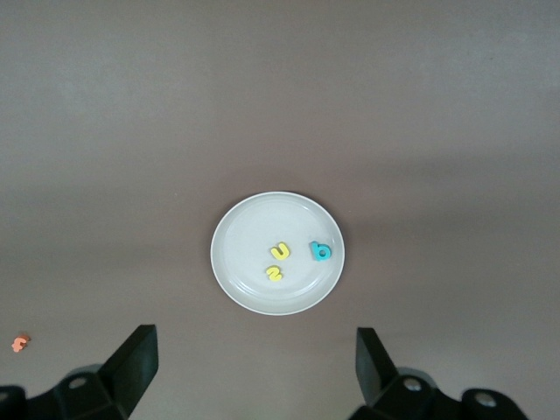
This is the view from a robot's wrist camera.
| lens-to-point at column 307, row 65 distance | 45.1 cm |
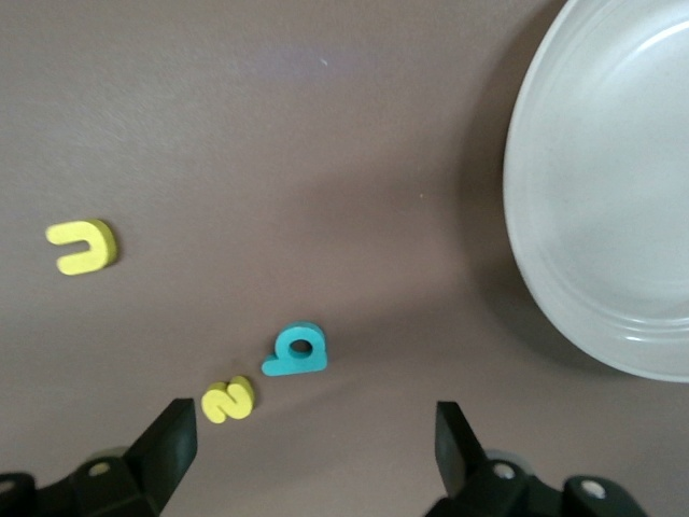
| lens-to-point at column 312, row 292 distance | 20.2 cm |
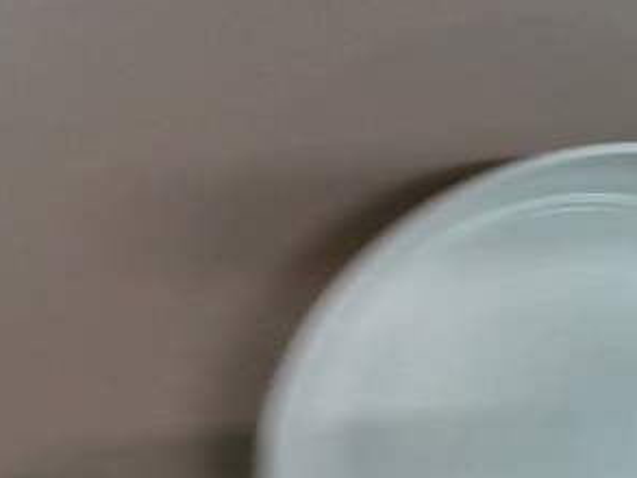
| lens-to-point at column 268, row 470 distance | 24.7 cm |
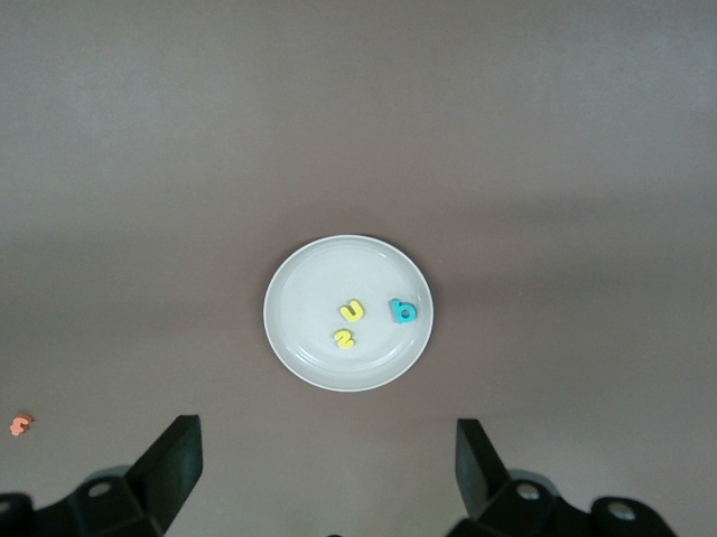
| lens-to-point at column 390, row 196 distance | 49.2 cm |
